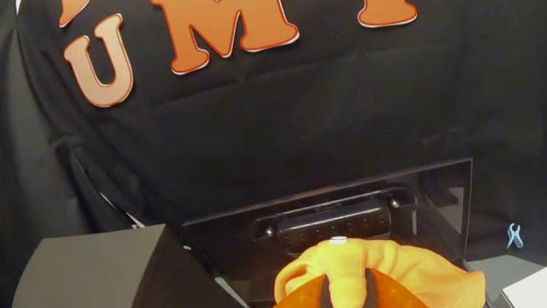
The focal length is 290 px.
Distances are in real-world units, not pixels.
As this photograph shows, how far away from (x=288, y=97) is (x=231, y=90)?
0.559 ft

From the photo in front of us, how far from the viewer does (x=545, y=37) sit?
0.515m

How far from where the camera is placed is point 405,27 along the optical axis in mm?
646

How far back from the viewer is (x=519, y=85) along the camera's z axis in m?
0.628

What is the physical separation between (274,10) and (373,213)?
25.36 inches

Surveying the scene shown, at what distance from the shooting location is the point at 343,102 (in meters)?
0.790

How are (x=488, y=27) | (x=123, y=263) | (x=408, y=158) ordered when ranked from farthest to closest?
(x=408, y=158)
(x=488, y=27)
(x=123, y=263)

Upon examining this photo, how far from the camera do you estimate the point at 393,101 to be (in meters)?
0.763

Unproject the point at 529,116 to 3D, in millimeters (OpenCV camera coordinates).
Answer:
(829, -158, 660)

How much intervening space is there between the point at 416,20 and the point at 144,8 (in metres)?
0.796

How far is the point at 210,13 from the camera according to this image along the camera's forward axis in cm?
70.0

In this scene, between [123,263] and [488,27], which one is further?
[488,27]

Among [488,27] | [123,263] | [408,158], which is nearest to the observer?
[123,263]

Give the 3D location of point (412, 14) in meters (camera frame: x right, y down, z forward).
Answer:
(0.346, -0.445, 0.622)

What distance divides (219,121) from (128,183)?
23.88 inches

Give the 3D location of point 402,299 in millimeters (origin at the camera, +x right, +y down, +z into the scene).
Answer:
(51, 72, 98)

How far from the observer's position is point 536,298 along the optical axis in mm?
276

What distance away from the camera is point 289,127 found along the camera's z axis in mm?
860

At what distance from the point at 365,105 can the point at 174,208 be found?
923 millimetres

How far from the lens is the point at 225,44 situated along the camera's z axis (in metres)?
0.749

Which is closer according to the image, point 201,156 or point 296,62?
point 296,62

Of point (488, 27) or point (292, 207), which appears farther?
point (488, 27)

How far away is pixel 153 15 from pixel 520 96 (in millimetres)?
1185
